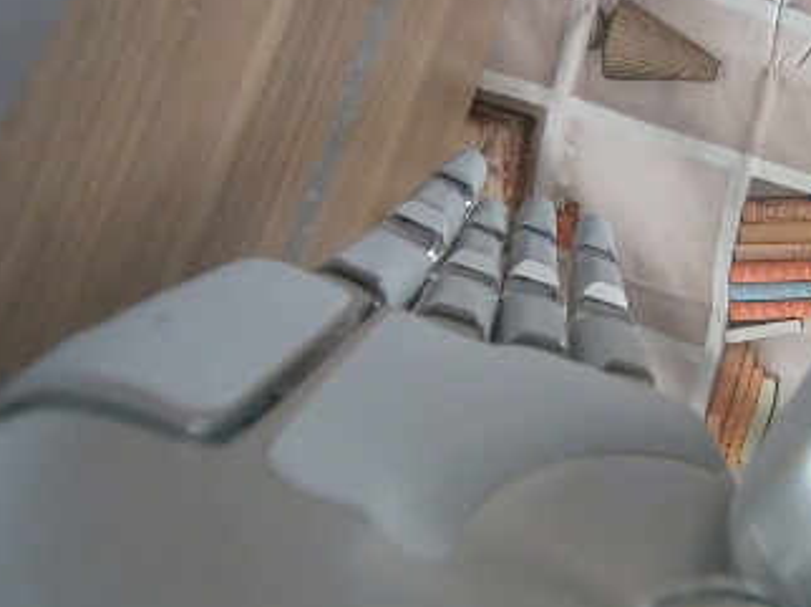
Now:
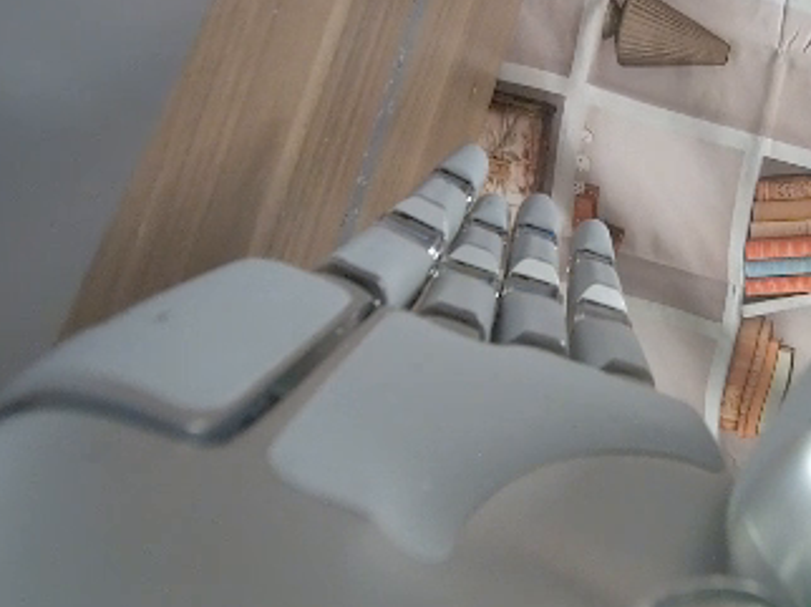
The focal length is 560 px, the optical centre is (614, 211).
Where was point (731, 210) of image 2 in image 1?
[717, 231]
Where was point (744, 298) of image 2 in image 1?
[728, 323]
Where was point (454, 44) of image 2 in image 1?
[425, 51]
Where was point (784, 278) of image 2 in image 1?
[770, 303]
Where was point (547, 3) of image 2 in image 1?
[531, 12]
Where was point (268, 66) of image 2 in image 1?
[184, 73]
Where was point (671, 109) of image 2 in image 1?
[657, 125]
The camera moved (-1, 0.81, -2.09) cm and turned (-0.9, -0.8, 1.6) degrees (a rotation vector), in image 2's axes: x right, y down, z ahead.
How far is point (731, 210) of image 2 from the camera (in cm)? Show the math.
Same point in image 1: (717, 231)
Lens distortion: small
With the camera's turn undone = (717, 231) rotated by (0.9, 0.8, -1.6) degrees = (725, 219)
Shift in y = 219 - 210 = 9 px, too small to triangulate
Depth ≈ 59.4 cm
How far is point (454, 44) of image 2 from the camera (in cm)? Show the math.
Same point in image 1: (425, 51)
Lens distortion: small, but non-square pixels can throw off triangulation
Depth ≈ 38.7 cm
